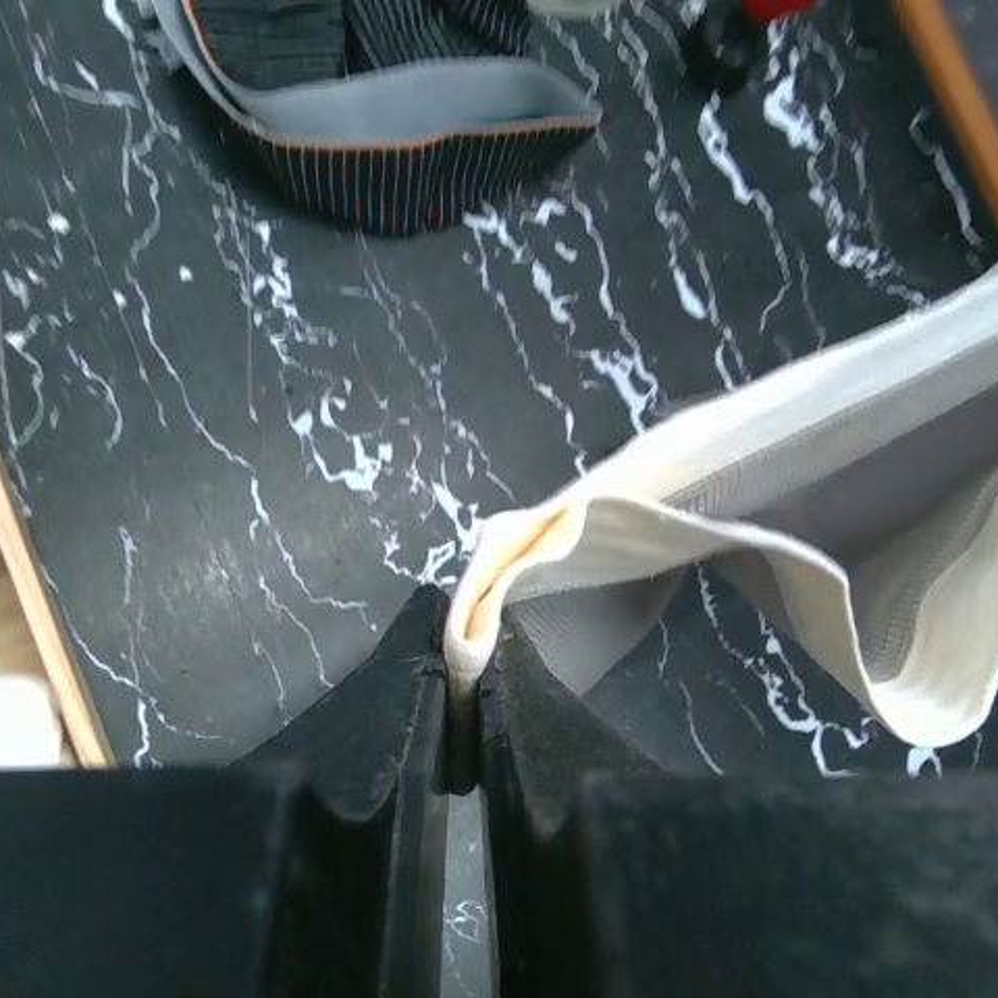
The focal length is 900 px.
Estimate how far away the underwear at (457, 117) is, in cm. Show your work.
True size ≈ 15.5 cm
Opposite edges: (225, 117), (599, 117)
Size in pixels = 599 - 225 = 374 px
Distance = focal length * true size / size in pixels = 900 * 15.5 / 374 = 37.3 cm
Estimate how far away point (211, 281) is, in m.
0.35
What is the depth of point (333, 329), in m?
0.36
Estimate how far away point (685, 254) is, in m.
0.43
